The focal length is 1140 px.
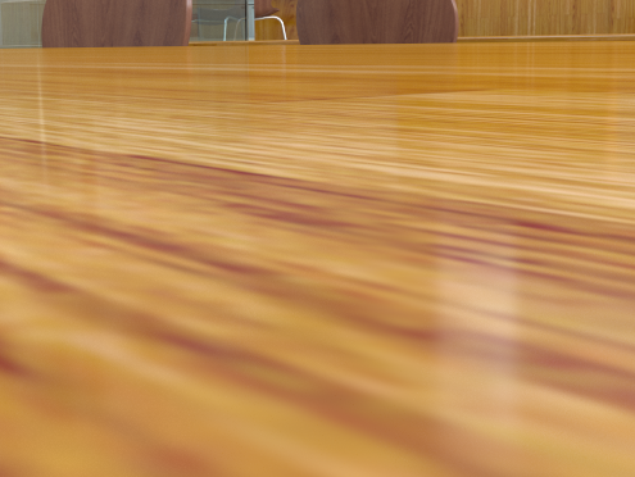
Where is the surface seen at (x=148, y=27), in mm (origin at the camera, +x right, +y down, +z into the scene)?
(-214, -267, 1426)

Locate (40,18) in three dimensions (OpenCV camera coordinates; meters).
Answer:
(-0.80, -0.64, 3.23)

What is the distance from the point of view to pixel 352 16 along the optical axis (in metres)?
1.93

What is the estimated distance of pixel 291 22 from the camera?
5844mm

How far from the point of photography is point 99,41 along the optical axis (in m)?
1.53

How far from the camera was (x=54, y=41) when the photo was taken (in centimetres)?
161

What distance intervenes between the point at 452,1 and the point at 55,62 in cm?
157

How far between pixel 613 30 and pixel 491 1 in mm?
416

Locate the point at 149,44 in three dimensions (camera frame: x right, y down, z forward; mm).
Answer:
(-212, -245, 1421)

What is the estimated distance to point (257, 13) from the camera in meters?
4.92

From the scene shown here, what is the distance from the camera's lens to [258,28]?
5.72 m

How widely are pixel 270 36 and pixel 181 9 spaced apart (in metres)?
4.48

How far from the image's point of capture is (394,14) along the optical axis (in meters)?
1.85

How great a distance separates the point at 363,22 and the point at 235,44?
69cm

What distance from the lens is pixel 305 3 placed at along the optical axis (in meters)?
2.03

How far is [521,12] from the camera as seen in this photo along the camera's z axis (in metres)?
3.15
